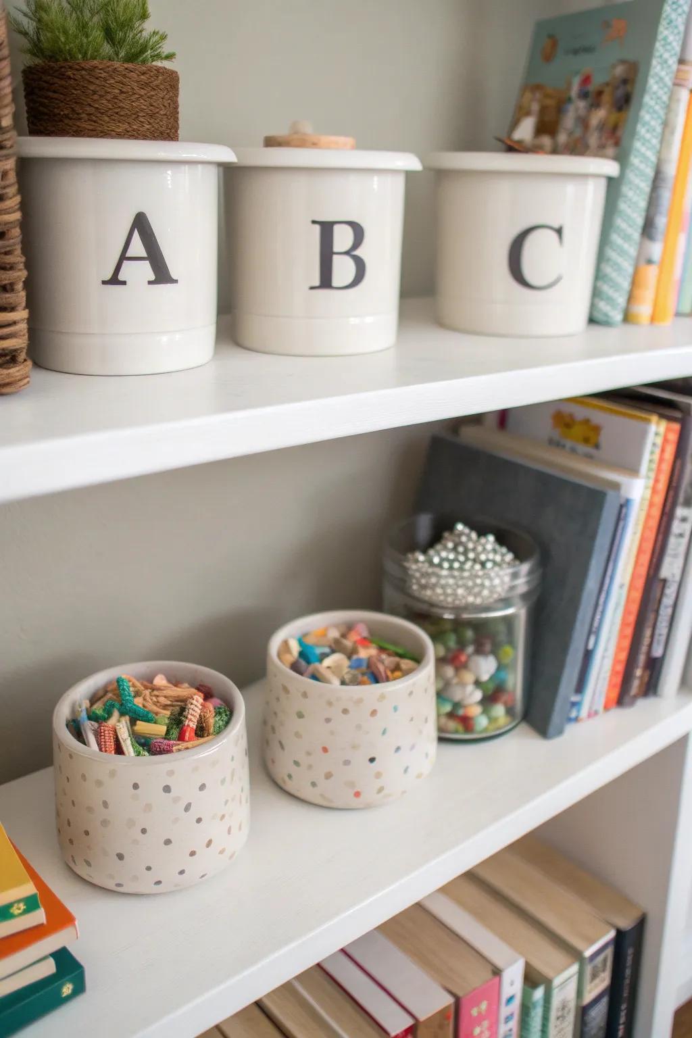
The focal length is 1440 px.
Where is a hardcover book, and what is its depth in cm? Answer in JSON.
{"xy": [558, 541], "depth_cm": 100.4}
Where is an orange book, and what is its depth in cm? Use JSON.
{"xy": [641, 559], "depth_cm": 102.5}
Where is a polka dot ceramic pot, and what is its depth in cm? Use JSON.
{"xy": [153, 795], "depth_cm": 82.5}
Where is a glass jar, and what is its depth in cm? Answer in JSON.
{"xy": [469, 625], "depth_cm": 99.4}
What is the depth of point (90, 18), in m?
0.78
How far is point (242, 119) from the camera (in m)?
0.95
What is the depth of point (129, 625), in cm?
100.3
